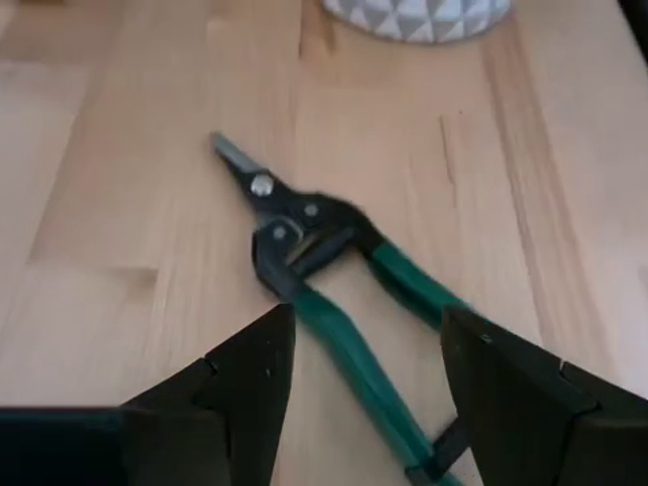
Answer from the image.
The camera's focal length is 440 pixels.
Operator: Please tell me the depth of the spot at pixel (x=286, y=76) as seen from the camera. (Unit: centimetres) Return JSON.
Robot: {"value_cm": 20.8}
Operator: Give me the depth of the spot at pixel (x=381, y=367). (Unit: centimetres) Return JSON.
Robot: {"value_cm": 14.1}
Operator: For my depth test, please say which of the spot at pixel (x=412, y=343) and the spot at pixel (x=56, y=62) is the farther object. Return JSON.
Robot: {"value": "spot at pixel (x=56, y=62)"}
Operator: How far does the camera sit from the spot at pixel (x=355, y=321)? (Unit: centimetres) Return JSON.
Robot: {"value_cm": 15.4}
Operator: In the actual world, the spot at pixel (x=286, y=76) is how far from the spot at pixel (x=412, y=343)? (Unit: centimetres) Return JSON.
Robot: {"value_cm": 13.6}
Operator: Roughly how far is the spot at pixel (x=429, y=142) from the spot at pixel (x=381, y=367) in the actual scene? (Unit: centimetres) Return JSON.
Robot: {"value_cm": 10.5}
